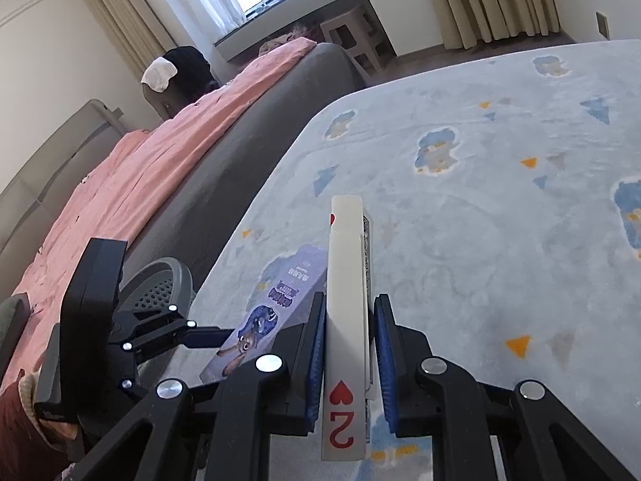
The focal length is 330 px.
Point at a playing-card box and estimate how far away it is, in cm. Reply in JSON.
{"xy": [343, 424], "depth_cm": 8.6}
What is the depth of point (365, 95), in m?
0.557
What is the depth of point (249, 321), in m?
0.240
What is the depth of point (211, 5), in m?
2.215
